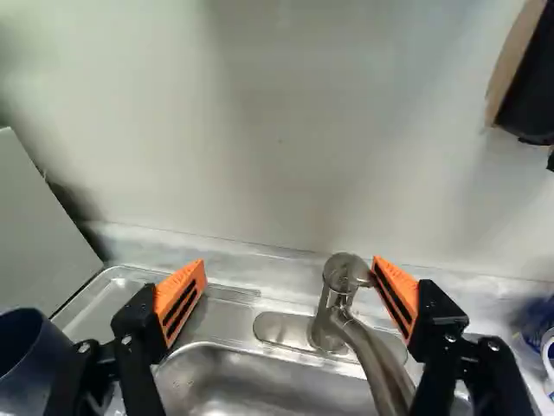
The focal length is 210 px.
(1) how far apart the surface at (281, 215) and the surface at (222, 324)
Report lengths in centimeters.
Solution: It comes to 22.9 cm.
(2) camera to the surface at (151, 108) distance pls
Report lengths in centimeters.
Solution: That's 29.3 cm.
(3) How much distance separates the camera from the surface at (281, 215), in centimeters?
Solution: 36.0 cm, roughly.
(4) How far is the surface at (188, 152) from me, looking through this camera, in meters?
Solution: I'd estimate 0.323 m.
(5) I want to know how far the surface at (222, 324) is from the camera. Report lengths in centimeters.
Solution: The camera is 37.9 cm from the surface at (222, 324).
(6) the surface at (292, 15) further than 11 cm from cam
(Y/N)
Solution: Y
